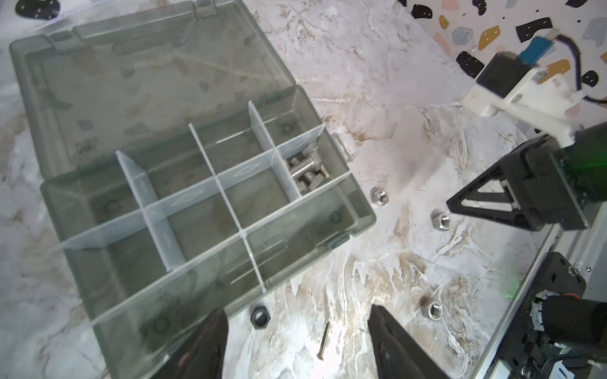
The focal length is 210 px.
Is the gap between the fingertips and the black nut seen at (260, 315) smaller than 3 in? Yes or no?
no
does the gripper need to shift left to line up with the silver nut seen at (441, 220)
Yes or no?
no
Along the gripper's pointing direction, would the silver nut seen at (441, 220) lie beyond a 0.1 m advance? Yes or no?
yes
